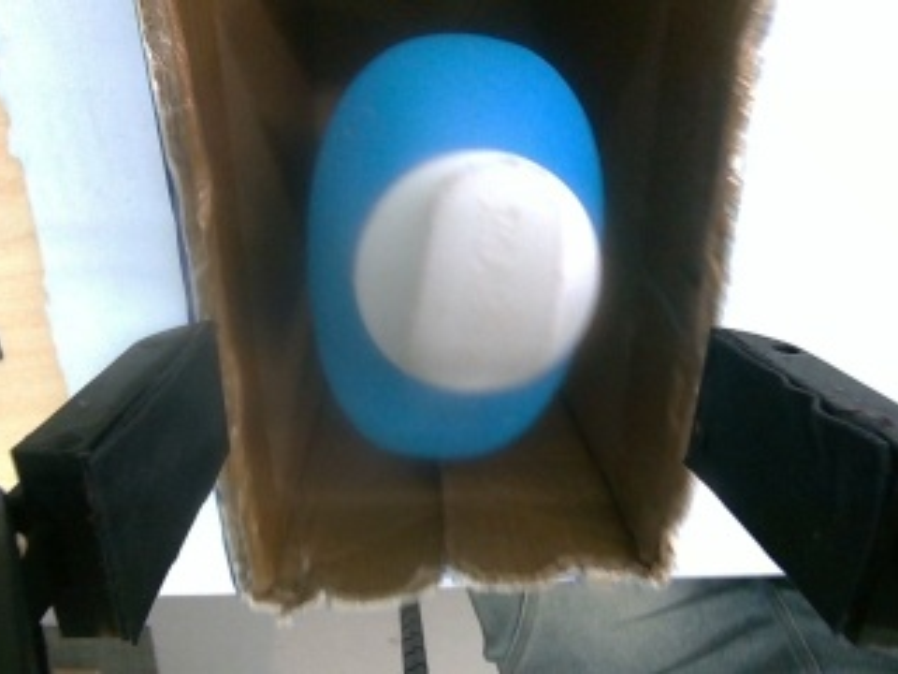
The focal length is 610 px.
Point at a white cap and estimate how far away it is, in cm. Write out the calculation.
Location: (478, 254)
Edge pixels: (354, 272), (599, 272)
Apparent span = 599 − 354 = 245 px
Physical span ≈ 4.0 cm
Distance = focal length × physical span / apparent span = 610 × 4.0 / 245 = 10.0 cm
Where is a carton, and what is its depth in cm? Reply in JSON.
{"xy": [354, 520], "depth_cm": 15.1}
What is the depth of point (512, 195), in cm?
9.4
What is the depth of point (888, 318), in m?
0.283
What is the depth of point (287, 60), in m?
0.191
